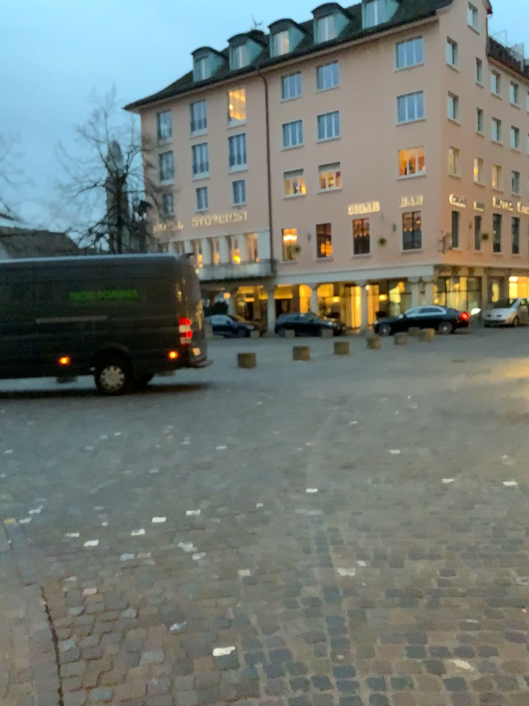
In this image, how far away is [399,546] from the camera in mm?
3492

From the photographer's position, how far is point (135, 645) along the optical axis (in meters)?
2.54

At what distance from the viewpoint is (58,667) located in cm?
242

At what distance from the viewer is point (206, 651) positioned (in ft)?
8.10

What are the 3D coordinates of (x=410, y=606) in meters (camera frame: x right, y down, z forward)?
(0.69, 1.22, 2.76)

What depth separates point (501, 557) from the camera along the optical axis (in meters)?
3.27

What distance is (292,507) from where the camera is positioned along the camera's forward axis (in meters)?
4.29

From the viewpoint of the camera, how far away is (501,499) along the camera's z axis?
13.9ft

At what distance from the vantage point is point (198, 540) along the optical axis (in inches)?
147

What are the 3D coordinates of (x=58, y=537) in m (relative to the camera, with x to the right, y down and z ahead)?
(-1.37, 1.28, 3.95)

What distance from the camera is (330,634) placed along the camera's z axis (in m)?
2.55

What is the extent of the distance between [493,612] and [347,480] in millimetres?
2240

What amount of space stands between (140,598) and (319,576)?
3.05 ft

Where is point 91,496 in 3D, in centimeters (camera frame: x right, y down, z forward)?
(-141, 124, 486)
